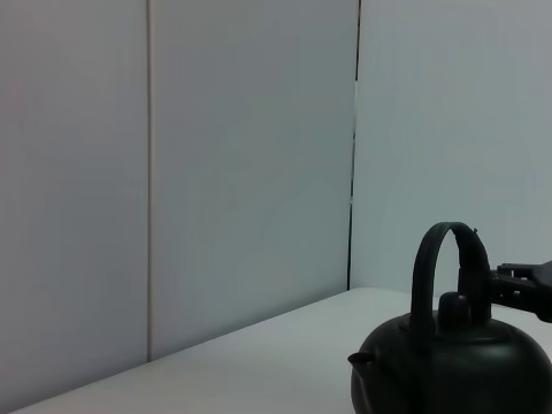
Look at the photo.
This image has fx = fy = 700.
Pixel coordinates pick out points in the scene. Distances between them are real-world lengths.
**Distance from point 314,1 to point 179,224?**
Roughly 34.1 cm

**How far would I have to move to get from point 465,297 to point 503,89 in a straight line?**
Roughly 47.1 cm

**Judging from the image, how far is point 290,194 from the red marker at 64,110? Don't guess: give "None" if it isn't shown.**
None

